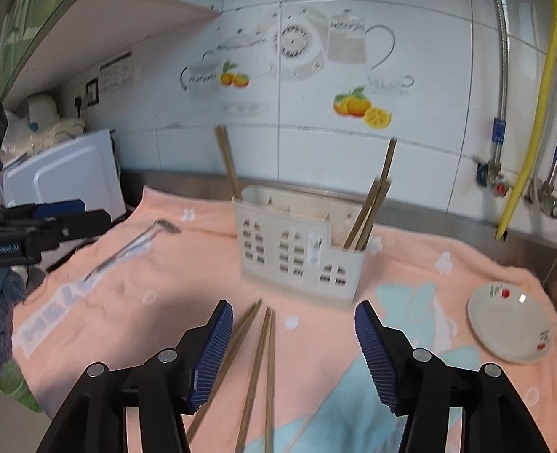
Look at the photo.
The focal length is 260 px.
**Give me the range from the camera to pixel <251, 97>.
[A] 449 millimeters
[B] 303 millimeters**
[A] 449 millimeters

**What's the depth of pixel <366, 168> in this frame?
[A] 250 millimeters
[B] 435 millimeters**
[B] 435 millimeters

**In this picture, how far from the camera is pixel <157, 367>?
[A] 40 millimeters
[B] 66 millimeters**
[B] 66 millimeters

